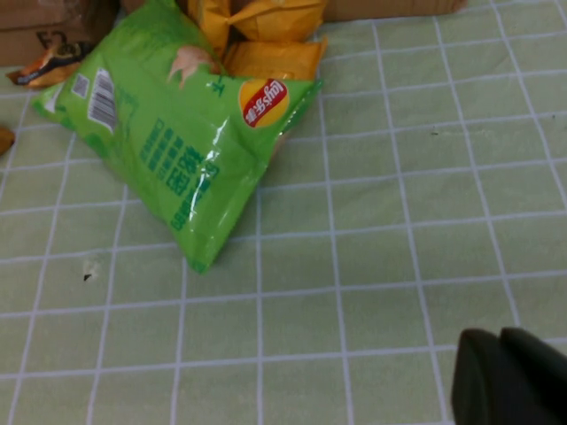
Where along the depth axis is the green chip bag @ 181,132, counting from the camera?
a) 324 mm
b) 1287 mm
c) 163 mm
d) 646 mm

a

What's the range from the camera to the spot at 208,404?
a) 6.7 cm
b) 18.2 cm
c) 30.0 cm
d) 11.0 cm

c

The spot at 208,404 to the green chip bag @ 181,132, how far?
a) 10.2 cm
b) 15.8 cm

b

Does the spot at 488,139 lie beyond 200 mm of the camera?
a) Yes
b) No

a

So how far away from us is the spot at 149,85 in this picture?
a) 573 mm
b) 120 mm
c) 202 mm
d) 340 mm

d

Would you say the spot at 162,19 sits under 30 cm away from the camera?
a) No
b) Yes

a

